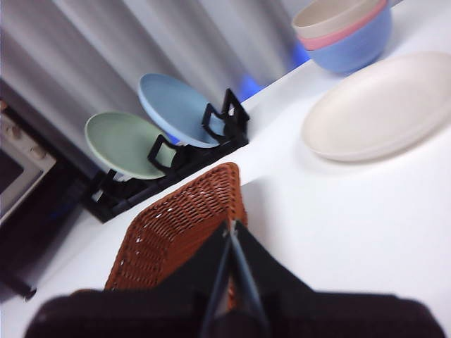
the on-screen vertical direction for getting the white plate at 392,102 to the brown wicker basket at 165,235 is down
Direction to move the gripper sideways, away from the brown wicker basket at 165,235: right.
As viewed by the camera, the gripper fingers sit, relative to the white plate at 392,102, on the left.
